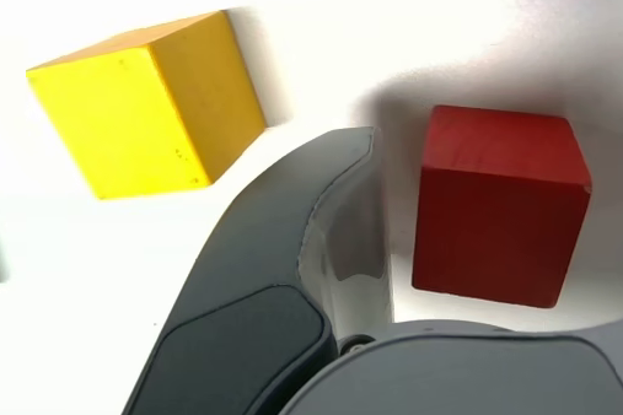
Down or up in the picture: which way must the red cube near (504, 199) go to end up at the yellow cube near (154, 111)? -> up
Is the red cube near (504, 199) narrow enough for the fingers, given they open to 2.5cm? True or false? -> false
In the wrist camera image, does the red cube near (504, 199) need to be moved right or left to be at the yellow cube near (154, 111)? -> left
